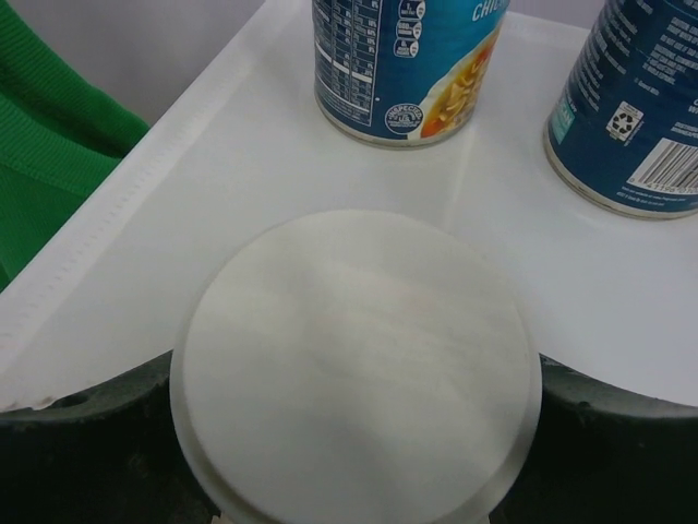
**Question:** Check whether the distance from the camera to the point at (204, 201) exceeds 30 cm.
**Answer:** Nope

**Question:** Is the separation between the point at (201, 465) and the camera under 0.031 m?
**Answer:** Nope

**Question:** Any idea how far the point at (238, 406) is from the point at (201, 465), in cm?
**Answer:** About 1.0 cm, straight-line.

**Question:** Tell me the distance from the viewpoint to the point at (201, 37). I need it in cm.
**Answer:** About 36.4 cm from the camera.

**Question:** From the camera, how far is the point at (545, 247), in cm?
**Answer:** I'd say 17.8 cm.

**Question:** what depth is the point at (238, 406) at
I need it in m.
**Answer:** About 0.067 m from the camera.

